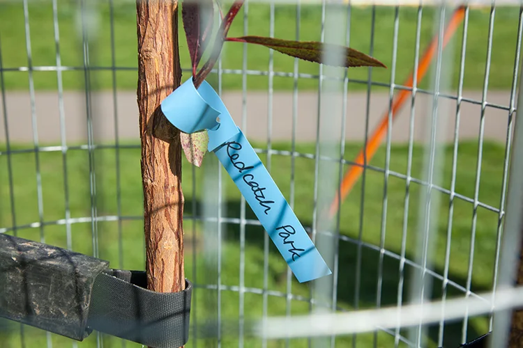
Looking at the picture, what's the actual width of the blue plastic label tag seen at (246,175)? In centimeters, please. 2.0 cm.
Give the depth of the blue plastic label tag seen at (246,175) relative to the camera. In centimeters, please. 53.4 cm.
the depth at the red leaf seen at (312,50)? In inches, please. 19.5 in.
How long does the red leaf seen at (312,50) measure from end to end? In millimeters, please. 91 mm.
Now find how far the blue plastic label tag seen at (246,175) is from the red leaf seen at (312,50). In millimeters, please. 89 mm.
